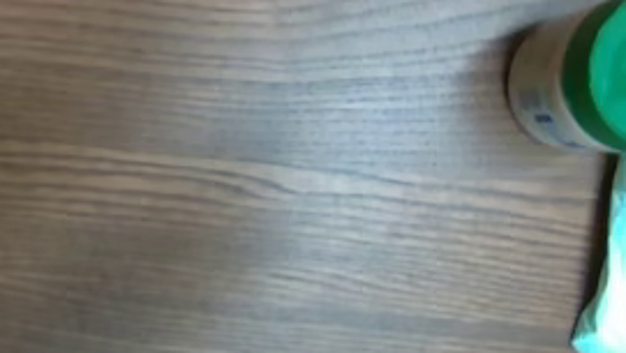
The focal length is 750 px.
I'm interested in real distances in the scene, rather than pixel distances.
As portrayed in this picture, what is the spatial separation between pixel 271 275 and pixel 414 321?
7.8 centimetres

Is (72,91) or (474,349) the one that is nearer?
(72,91)

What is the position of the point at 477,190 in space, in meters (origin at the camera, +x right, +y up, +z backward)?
(0.082, -0.007, -0.394)

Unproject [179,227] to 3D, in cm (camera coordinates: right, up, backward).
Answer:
(-6.9, -2.6, -37.6)

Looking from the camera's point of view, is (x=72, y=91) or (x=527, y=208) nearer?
(x=72, y=91)

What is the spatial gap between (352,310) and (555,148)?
0.131 meters

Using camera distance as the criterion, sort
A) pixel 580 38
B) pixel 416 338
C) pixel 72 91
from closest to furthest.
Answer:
pixel 580 38
pixel 72 91
pixel 416 338

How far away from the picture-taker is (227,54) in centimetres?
37.5

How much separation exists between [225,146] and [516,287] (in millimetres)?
166

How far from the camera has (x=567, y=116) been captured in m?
0.333

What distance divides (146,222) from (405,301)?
13.8 centimetres

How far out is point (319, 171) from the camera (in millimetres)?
384

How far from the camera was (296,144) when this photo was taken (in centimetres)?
38.1

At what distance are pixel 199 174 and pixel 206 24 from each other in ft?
0.246

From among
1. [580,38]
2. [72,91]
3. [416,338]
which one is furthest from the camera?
[416,338]

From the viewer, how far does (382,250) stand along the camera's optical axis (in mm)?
390

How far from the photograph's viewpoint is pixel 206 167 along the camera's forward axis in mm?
376

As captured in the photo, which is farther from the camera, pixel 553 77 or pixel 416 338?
pixel 416 338

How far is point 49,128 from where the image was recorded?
1.198 ft

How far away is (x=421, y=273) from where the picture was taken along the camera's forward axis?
39.3 cm

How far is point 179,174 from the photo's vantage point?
0.375m

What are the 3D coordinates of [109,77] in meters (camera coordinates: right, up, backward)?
(-0.102, 0.050, -0.368)

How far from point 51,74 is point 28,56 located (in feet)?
0.048
